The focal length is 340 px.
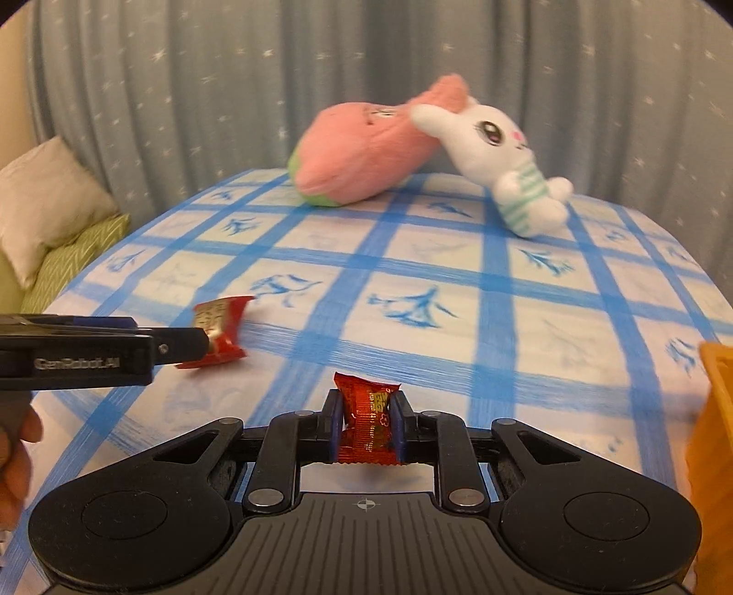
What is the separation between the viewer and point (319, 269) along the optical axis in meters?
0.302

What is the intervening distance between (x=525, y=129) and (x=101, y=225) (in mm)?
1030

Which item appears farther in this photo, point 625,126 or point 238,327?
point 625,126

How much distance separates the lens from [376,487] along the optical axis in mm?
152

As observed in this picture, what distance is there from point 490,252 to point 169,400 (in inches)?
11.82

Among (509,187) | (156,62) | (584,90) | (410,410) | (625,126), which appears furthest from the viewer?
(156,62)

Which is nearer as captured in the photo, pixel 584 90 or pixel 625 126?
pixel 584 90

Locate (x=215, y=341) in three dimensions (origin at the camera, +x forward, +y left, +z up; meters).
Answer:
(0.204, 0.095, -0.015)

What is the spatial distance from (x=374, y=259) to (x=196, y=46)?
685 mm

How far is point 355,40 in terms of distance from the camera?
47.2 centimetres

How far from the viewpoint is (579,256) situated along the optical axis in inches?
12.29

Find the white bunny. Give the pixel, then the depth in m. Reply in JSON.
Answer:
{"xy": [504, 155], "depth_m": 0.291}

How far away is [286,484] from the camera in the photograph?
2.40 inches

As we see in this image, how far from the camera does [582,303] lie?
25.0 cm

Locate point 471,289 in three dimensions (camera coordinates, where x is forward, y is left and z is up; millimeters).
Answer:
(269, -86, 23)

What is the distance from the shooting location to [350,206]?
1.370 feet

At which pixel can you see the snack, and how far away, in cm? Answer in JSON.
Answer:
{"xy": [220, 333], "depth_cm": 20.7}

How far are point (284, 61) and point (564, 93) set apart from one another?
0.502 meters

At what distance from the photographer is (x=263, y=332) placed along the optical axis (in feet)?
0.786
